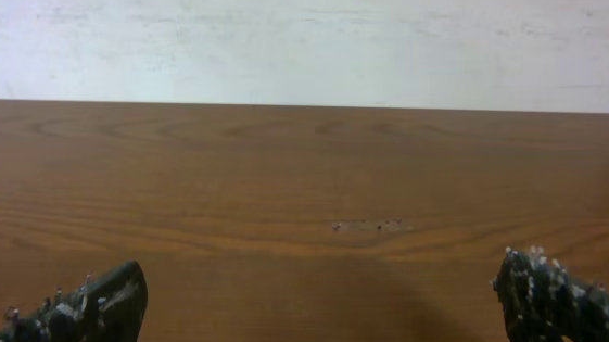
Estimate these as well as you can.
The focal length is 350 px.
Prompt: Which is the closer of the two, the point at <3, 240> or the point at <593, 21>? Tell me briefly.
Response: That's the point at <3, 240>.

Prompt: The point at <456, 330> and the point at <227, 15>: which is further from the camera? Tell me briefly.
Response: The point at <227, 15> is the farther one.

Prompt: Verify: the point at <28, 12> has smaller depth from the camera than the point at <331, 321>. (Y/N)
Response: N.

